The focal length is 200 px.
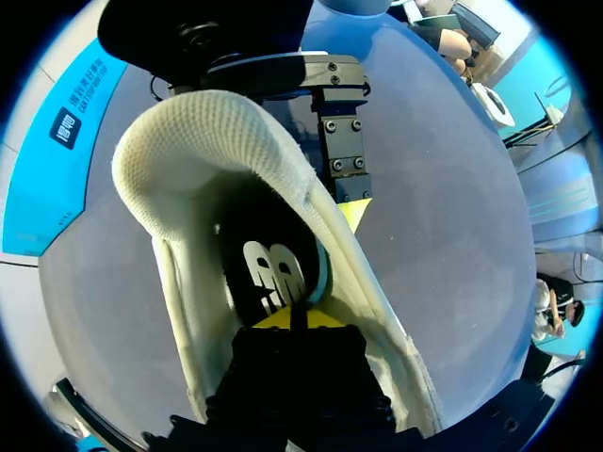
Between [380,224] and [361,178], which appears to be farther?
[380,224]

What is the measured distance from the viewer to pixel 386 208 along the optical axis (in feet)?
0.491

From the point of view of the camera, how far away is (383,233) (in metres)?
0.147

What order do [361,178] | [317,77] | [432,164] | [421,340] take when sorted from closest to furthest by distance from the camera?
[317,77] < [361,178] < [421,340] < [432,164]

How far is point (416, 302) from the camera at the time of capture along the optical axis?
5.49 inches

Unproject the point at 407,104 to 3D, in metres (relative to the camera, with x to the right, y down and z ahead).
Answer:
(0.122, -0.144, 0.168)

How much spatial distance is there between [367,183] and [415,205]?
86 millimetres

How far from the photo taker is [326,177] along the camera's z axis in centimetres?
9.9

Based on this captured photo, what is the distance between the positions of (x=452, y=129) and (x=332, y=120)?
203 mm

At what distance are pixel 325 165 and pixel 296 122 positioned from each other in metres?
0.089

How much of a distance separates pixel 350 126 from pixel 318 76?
0.030 metres

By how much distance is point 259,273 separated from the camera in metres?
0.116

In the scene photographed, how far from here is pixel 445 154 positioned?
0.161m

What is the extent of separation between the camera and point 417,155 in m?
0.158

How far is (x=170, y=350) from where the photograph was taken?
0.127 m

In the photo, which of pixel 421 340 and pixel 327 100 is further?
pixel 421 340

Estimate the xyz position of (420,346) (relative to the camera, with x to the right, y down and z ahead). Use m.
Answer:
(0.110, 0.105, 0.134)

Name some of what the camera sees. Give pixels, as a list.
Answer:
- dark insole (272, 274)
